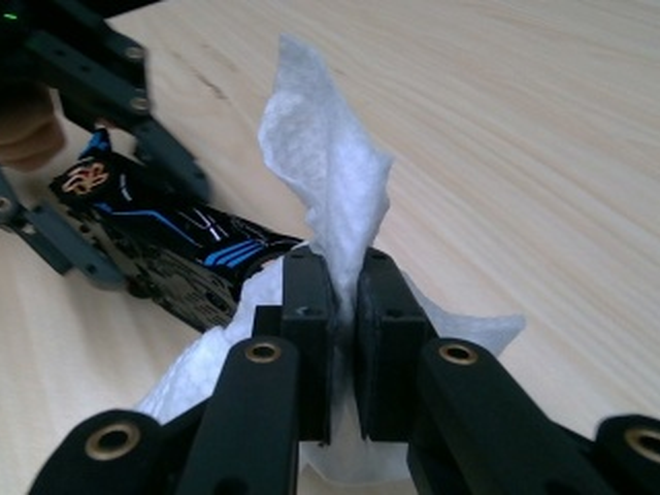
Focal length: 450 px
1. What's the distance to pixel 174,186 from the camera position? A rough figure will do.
17 cm, roughly.
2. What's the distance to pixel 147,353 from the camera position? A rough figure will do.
18 cm, roughly.
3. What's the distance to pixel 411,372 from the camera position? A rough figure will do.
8 cm, roughly.
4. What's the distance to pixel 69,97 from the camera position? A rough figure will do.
18 cm, roughly.
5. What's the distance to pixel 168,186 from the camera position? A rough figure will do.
16 cm, roughly.
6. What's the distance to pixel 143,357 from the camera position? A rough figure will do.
18 cm, roughly.
